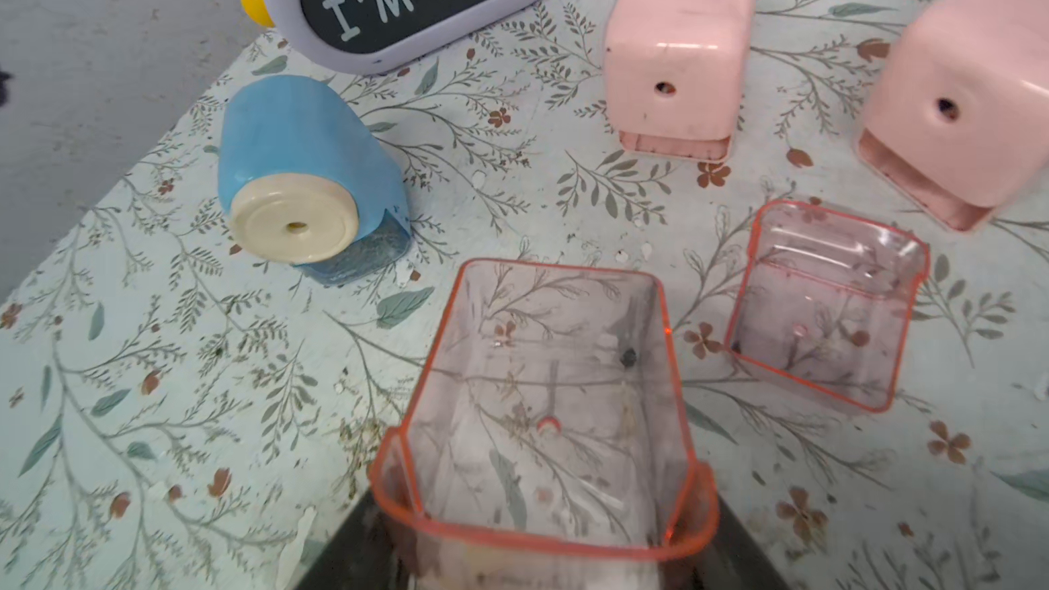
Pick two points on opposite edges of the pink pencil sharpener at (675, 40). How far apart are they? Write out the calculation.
True size ~ 5.1 cm
Edges: (606, 30), (747, 51)
Size in the image = sqrt((747 - 606)**2 + (51 - 30)**2) = 143 px
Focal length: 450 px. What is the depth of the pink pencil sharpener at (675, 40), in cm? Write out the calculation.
Distance from the camera = focal length * true size / size in the image = 450 * 5.1 / 143 = 16.0 cm
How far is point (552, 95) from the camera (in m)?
0.27
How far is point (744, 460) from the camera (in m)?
0.17
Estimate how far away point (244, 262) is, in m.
0.27
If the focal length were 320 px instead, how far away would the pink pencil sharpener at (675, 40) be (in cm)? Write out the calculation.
Distance from the camera = focal length * true size / size in the image = 320 * 5.1 / 143 = 11.4 cm
